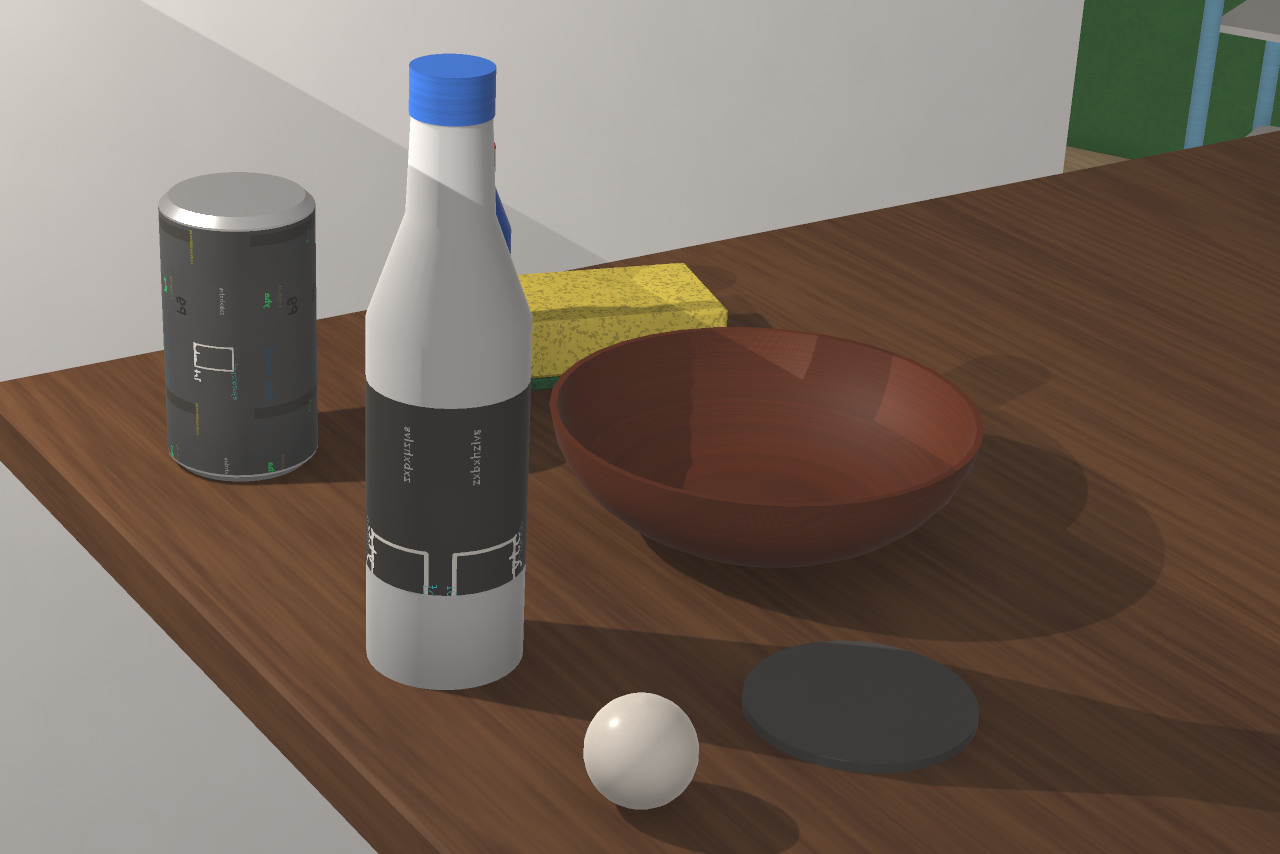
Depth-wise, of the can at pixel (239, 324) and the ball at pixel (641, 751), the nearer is the ball.
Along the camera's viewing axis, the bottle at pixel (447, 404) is 84.5 centimeters out.
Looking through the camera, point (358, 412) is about 111.6 centimeters away.
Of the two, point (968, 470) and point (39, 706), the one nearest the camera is point (968, 470).
